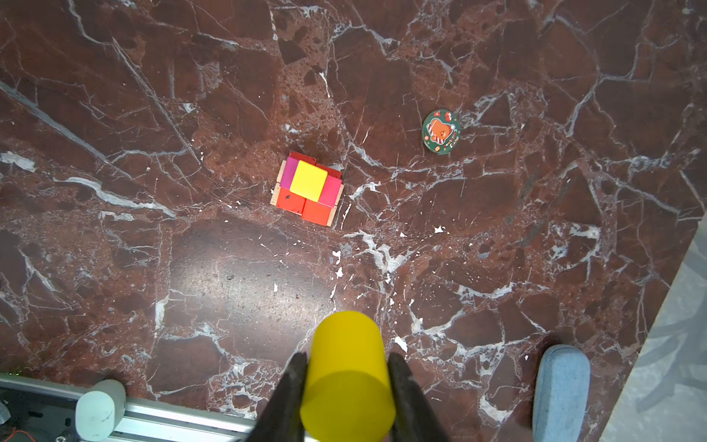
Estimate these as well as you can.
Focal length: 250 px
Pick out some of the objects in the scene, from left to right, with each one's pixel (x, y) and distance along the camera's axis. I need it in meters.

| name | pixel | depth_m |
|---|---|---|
| colorful block stack | [305, 188] | 0.242 |
| green round tin | [440, 128] | 0.306 |

